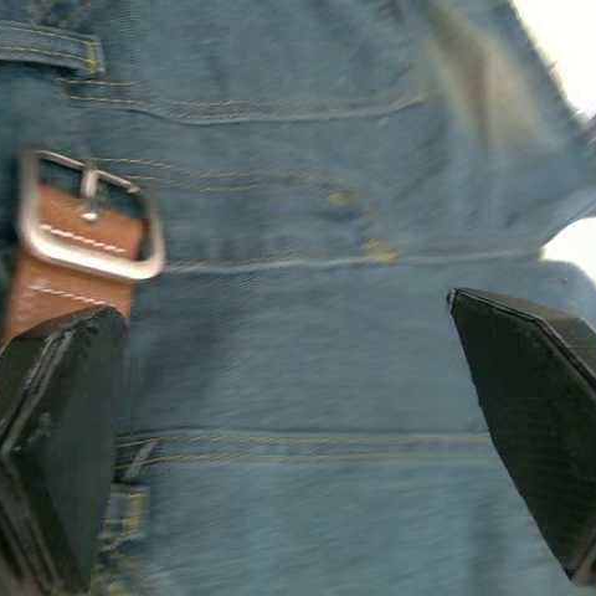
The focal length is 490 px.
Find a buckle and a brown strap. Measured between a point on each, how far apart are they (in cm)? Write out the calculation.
Buckle: pixel (46, 247), depth ≈ 12.8 cm
Brown strap: pixel (49, 291), depth ≈ 12.9 cm
Difference in the image plane ≈ 1.1 cm
Depth difference = 12.9 - 12.8 = 0.1 cm
Distance = sqrt(difference in the image plane^2 + depth difference^2) = sqrt(1.1^2 + 0.1^2) = 1.1 cm
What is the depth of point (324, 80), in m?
0.264
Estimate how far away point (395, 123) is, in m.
0.285
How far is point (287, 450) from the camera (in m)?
0.179
